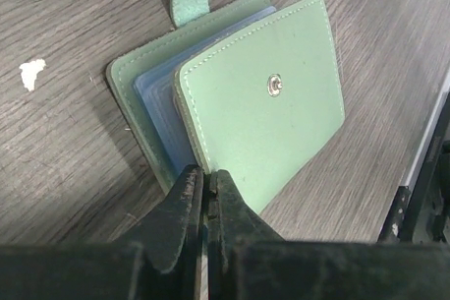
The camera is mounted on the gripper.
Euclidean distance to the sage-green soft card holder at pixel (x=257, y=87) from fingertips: 4 cm
